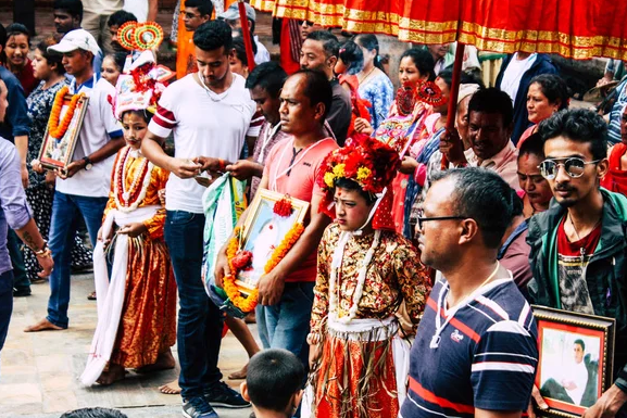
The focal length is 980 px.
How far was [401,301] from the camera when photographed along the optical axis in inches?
189

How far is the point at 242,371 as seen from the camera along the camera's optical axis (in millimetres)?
6953

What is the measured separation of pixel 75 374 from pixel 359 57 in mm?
4176

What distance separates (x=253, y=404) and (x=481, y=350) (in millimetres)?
1120

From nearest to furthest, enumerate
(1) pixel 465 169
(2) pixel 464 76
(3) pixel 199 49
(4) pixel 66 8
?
(1) pixel 465 169
(3) pixel 199 49
(2) pixel 464 76
(4) pixel 66 8

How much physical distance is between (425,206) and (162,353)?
4.21 m

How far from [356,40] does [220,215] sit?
174 inches

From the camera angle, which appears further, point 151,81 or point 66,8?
point 66,8

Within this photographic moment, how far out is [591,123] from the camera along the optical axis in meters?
3.98

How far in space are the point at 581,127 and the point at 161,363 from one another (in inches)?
164

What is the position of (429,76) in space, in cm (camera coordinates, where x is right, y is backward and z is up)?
(101, -848, 115)

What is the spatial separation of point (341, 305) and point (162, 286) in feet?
8.01

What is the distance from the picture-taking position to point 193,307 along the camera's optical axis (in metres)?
6.24

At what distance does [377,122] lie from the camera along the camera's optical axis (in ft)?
30.1

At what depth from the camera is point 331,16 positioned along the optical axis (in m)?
4.51

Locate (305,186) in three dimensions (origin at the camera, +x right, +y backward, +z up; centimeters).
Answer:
(-4, -532, 12)

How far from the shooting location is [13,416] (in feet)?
20.8

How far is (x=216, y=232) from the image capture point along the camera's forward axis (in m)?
5.82

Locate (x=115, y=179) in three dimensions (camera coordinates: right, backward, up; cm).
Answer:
(-141, -698, 21)

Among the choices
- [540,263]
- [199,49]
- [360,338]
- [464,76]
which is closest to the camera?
[540,263]

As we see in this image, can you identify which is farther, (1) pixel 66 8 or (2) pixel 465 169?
(1) pixel 66 8

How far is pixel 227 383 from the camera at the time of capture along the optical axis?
6.86 meters

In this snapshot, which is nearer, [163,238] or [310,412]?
[310,412]
